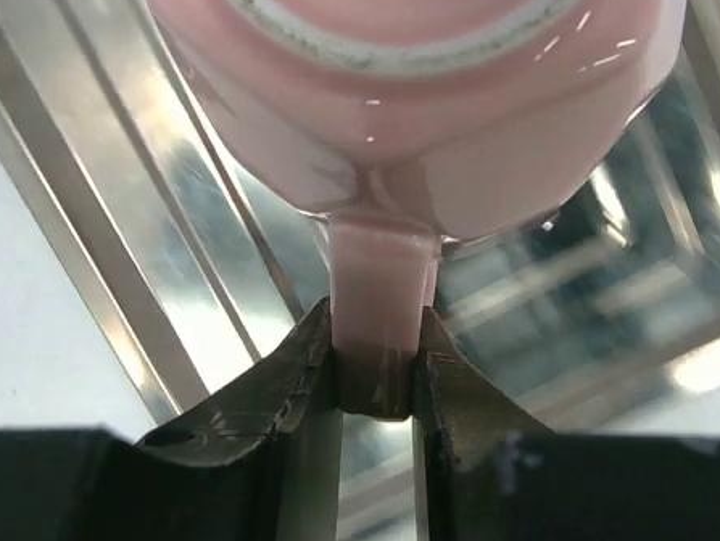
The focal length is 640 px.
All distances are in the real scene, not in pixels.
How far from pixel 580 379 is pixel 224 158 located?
165 millimetres

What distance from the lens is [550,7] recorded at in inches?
3.24

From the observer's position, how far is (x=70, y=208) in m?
0.242

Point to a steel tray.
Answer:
[82,171]

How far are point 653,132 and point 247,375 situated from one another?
20.0 cm

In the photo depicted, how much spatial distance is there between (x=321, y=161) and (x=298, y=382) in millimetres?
33

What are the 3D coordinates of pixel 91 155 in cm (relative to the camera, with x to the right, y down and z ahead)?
(-10.0, -4.3, 23.9)

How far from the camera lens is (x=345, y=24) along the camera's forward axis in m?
0.085

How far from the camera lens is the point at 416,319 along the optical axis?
0.371 ft

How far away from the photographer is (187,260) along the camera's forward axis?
0.246 metres

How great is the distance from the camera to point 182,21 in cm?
9.1

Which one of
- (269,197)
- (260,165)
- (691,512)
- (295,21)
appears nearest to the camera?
(691,512)

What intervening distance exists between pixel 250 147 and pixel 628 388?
0.683ft

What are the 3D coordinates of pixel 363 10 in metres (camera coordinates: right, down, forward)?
(0.000, -0.035, 0.085)

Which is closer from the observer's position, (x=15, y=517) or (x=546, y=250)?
(x=15, y=517)

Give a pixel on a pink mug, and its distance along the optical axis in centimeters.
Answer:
(421,26), 8.4 centimeters

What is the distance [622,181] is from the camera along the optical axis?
23.8 centimetres

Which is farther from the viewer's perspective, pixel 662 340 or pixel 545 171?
pixel 662 340

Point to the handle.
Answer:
(377, 284)

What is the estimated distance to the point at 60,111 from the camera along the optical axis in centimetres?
23.6
